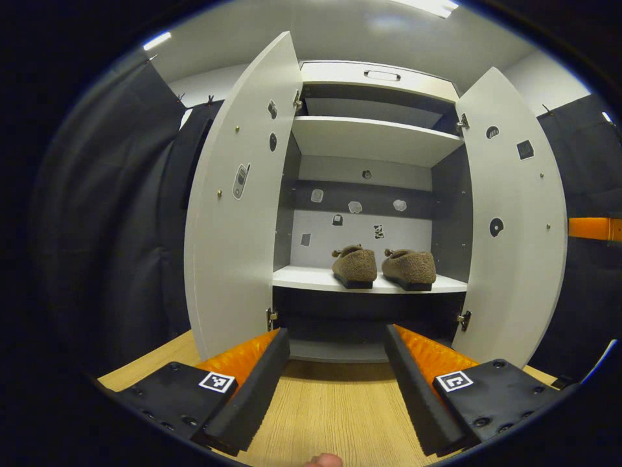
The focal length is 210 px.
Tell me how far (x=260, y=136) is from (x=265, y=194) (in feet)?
0.397

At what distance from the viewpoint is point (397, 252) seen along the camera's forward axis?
1.472 feet

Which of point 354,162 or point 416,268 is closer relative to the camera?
point 416,268

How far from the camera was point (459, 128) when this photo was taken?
0.397 m

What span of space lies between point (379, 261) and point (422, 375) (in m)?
0.653

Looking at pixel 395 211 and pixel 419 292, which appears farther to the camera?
pixel 395 211

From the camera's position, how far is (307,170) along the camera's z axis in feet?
2.346

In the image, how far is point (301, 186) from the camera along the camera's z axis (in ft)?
2.360

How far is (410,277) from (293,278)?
25.6 centimetres

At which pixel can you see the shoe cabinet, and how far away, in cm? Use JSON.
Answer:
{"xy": [376, 139], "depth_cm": 52.5}

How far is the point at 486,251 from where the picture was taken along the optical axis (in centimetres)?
32.8

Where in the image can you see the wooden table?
(331, 415)

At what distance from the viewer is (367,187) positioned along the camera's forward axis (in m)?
0.690

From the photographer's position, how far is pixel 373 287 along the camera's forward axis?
1.334ft

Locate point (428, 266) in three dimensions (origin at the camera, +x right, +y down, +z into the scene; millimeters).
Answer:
(217, 69, 336)

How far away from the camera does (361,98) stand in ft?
1.677

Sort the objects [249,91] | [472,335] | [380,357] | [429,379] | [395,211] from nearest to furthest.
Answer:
[429,379] < [249,91] < [472,335] < [380,357] < [395,211]

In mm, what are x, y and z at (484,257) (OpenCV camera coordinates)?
(379, 58, 334)

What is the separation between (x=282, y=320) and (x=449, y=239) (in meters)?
0.615
